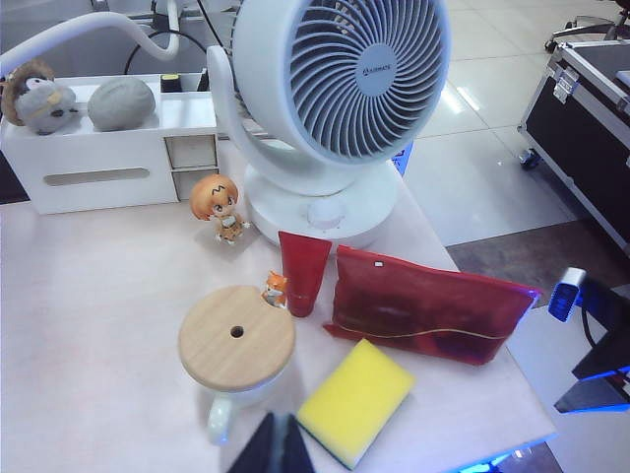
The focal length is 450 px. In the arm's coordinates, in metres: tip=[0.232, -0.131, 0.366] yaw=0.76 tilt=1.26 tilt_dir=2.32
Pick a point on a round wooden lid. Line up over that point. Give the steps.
Round wooden lid: at (236, 338)
Where the gripper would land: below the picture
Error right in the picture: about -0.064 m
Error up in the picture: about 0.171 m
Picture right, in the arm's axes = (cos(yaw), sin(yaw)) = (cos(0.76), sin(0.76)) = (0.725, 0.689)
Picture up, in the arm's axes = (-sin(yaw), cos(yaw)) = (-0.689, 0.725)
Move = error right * picture right + error up * picture up = -0.064 * (0.725, 0.689) + 0.171 * (-0.689, 0.725) = (-0.164, 0.080) m
New position = tip + move = (0.232, -0.131) + (-0.164, 0.080) = (0.068, -0.051) m
Length of the move = sqrt((-0.164)^2 + 0.080^2) = 0.182 m
Lined up to begin with (within 0.02 m)? 0.182 >= 0.02, so no
